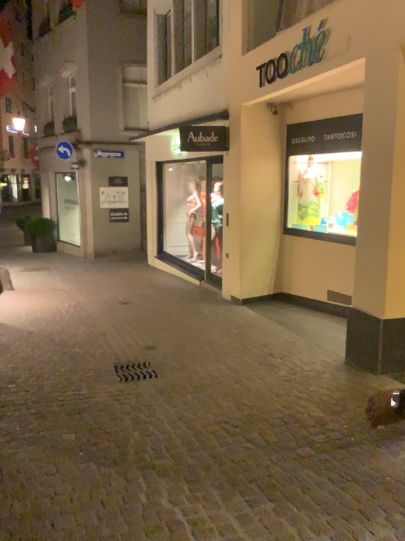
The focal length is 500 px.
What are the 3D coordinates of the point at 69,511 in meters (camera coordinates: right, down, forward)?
(-0.66, 1.20, 2.52)

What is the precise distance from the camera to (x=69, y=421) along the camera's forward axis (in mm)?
3554

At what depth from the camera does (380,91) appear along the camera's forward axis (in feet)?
13.3

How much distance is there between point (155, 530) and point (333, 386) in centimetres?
216

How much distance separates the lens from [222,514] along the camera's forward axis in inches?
99.2

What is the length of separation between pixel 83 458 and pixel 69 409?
0.78 meters

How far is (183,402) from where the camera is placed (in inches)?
153

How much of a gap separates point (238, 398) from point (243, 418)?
1.24ft

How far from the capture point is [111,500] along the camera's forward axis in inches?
103

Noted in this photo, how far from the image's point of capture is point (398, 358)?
4328 mm

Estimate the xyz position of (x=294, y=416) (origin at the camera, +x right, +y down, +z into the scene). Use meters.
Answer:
(0.66, 1.04, 3.57)

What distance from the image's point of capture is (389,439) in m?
3.18

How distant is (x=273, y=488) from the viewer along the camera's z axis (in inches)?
107

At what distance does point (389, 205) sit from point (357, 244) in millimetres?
555

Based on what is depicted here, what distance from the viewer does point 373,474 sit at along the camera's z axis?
9.20 ft

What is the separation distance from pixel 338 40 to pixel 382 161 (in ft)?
4.16

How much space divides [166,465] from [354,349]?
7.47 feet

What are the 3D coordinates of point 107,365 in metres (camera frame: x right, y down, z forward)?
(-0.91, 0.90, 4.77)
